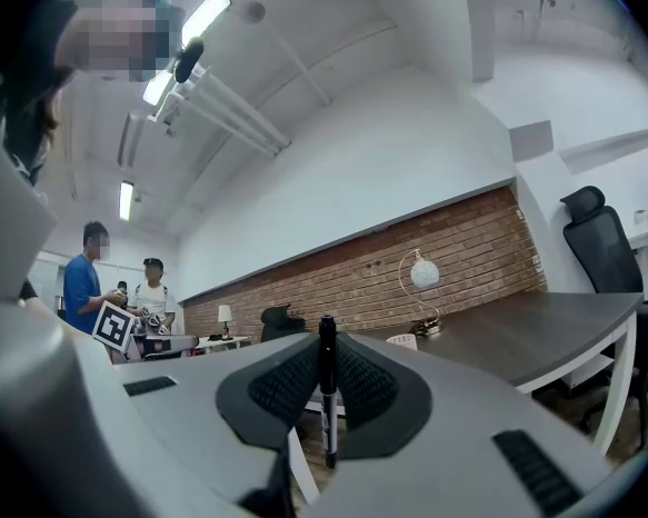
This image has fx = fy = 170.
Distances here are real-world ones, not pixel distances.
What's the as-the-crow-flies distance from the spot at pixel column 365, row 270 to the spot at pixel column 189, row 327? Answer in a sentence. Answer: The distance of the spot at pixel column 365, row 270 from the spot at pixel column 189, row 327 is about 12.8 feet.
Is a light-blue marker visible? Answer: No.
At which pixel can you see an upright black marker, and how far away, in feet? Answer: column 329, row 394, 0.3 feet
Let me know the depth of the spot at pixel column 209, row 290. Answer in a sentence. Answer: The distance from the camera to the spot at pixel column 209, row 290 is 7.6 feet.
